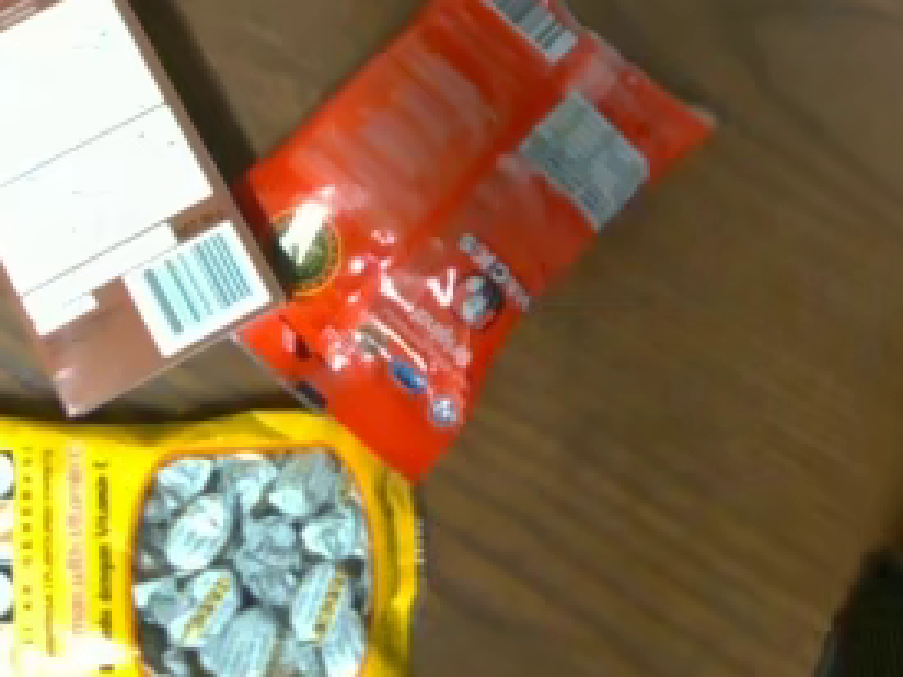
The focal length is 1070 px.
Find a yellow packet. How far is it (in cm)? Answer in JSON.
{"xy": [149, 573], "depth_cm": 33.4}
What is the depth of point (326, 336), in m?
0.355
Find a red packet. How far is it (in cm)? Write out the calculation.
Position in the image: (441, 192)
Edges: (286, 384), (584, 29)
Size in the image = sqrt((584 - 286)^2 + (384 - 29)^2) = 463 px
Real size: about 16.1 cm
Depth = focal length * real size / size in the image = 1070 * 16.1 / 463 = 37.2 cm
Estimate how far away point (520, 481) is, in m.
0.378
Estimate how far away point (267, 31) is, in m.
0.386
